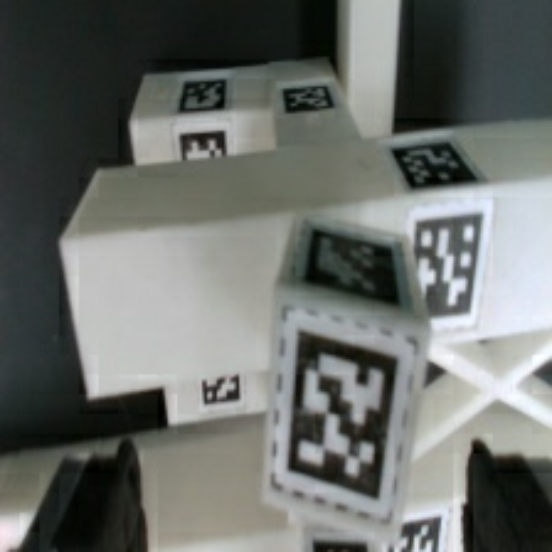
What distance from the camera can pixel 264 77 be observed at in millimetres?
185

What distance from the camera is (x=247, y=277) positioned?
0.112 m

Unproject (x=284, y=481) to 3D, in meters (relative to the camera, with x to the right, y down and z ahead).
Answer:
(0.001, 0.027, 0.088)

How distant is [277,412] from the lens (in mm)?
84

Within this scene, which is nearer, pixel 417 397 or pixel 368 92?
pixel 417 397

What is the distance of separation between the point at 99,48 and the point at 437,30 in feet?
0.547

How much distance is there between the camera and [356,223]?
11.1 centimetres

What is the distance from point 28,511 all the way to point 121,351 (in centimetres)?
15.5

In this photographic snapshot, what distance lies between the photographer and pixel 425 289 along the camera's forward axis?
0.386 ft

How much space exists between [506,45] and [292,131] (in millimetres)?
129

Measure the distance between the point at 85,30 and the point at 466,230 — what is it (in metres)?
0.175

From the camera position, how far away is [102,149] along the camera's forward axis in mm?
203

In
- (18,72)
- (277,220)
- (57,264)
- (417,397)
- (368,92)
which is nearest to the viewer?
(417,397)

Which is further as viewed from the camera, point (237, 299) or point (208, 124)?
point (208, 124)

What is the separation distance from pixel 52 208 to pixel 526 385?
0.745ft

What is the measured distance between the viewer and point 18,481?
0.228 m

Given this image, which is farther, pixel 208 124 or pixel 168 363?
pixel 208 124

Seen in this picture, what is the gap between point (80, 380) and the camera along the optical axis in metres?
0.241

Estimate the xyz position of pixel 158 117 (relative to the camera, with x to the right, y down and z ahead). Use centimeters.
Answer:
(-5.2, -3.8, 16.9)

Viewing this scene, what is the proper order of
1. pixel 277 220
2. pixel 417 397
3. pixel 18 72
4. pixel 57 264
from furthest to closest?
1. pixel 57 264
2. pixel 18 72
3. pixel 277 220
4. pixel 417 397

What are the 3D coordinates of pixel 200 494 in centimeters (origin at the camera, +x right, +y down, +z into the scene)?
(-3.7, 5.8, 18.2)

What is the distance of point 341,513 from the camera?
86 mm
